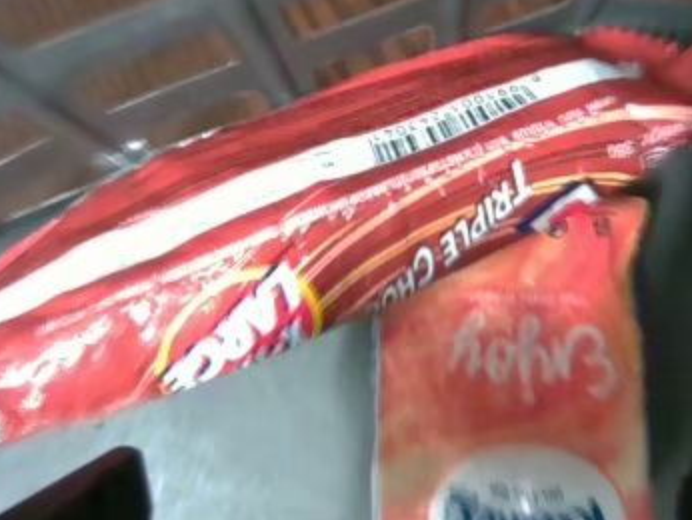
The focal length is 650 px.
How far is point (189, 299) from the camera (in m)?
0.113
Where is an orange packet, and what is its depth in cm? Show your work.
Location: (511, 447)
Endpoints: (379, 389), (641, 389)
Apparent span = 641 - 379 = 262 px
True span ≈ 4.8 cm
Depth = focal length * true span / apparent span = 650 * 4.8 / 262 = 11.9 cm
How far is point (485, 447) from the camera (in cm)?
11.6
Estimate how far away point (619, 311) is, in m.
0.120
